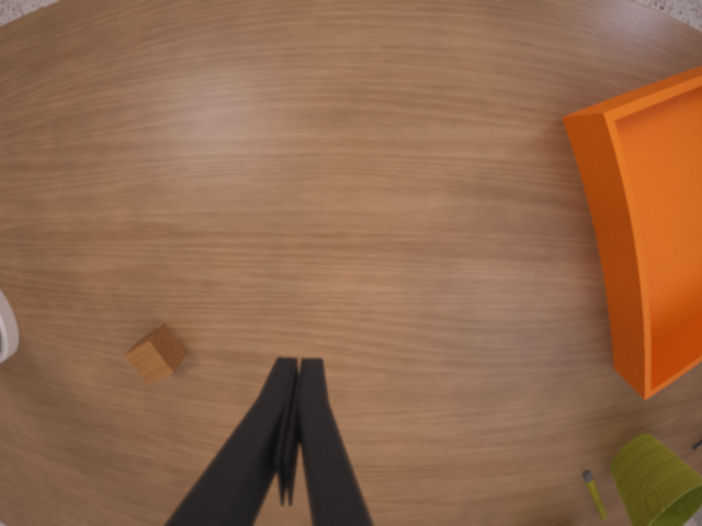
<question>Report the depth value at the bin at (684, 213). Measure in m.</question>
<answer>It's about 0.238 m away.</answer>
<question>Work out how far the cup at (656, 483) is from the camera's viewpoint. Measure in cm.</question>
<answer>The camera is 24.1 cm from the cup at (656, 483).</answer>
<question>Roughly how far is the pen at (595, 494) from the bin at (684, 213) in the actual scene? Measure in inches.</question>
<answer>12.1 in</answer>
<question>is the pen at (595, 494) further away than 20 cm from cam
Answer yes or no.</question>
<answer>Yes</answer>
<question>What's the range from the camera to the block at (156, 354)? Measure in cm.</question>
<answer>The block at (156, 354) sits about 24.5 cm away.</answer>
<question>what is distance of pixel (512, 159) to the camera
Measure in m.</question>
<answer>0.235 m, roughly.</answer>
